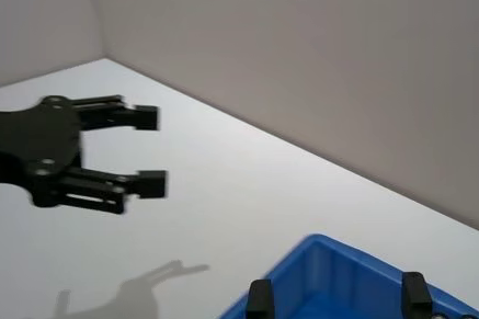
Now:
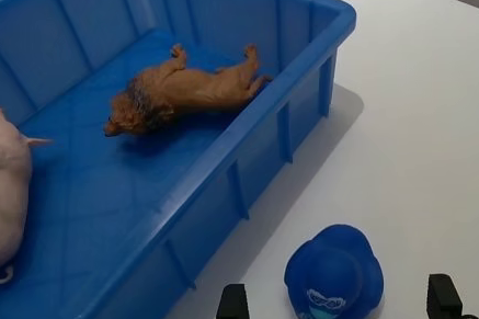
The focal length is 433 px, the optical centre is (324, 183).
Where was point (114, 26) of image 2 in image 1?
[294, 299]
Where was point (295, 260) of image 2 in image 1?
out of view
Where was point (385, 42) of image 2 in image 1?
out of view
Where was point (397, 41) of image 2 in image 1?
out of view
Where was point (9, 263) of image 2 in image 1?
out of view
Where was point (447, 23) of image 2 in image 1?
out of view
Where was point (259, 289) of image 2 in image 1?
out of view
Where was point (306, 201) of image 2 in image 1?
out of view
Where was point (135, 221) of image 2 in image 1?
out of view
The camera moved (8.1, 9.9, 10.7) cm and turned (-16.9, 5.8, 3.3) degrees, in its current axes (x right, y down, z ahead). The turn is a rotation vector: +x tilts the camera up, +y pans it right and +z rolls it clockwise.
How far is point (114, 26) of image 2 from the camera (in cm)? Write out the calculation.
In image 1: (294, 299)
Lens distortion: small
Without the rotation = (294, 299) rotated by (16.9, -5.8, -3.3) degrees = (254, 172)
Parallax in y = 172 - 26 = 146 px
Pixels from centre = 172 - 183 = -11 px
Depth = (focal length × move down - pixels from centre × move ahead) / parallax = (433 × 9.9 - (-11) × 10.7) / 146 = (4286.7 - (-117.7)) / 146 = 4404.4 / 146 = 30.2 cm
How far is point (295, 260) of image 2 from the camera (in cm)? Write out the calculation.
In image 1: out of view, so can't triangulate
Depth ≈ 20.2 cm
